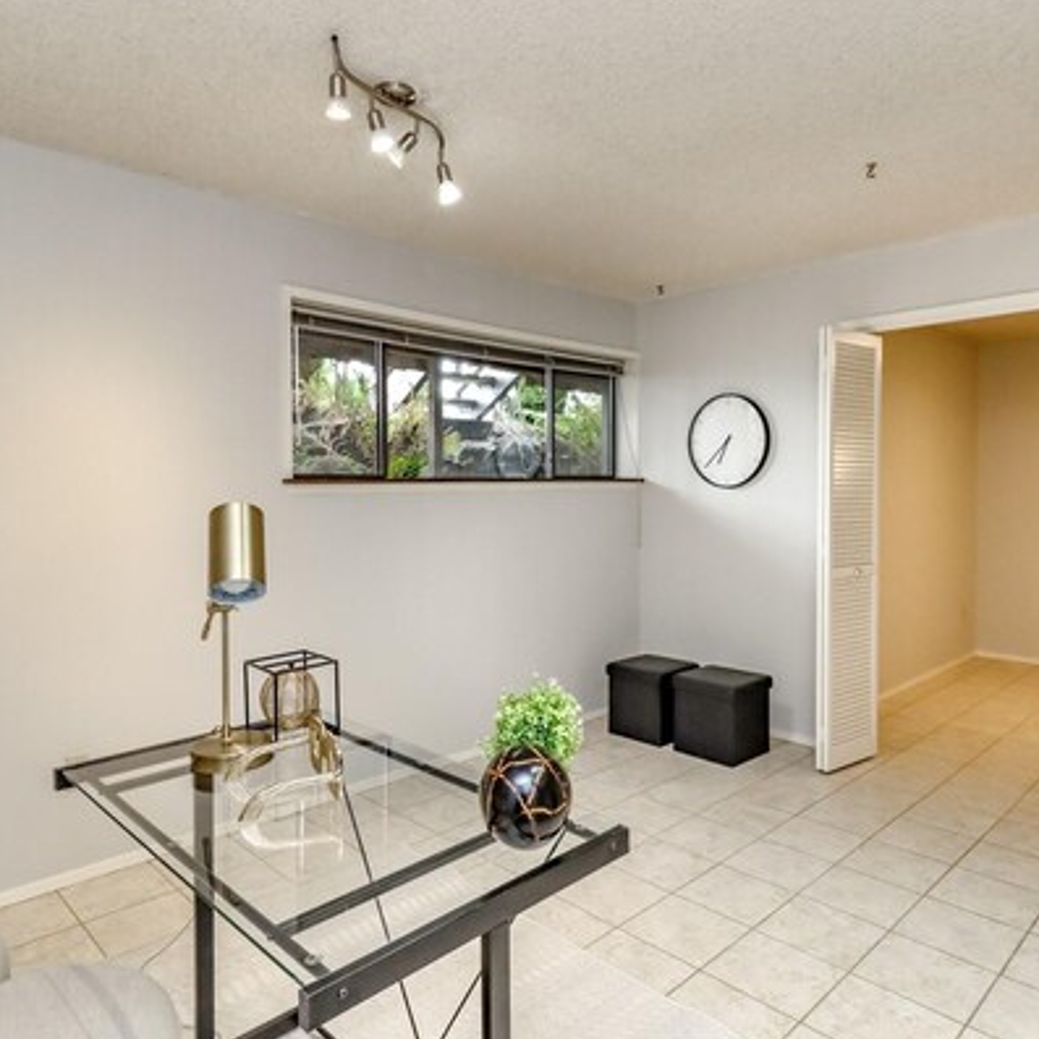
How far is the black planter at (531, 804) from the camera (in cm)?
161.4
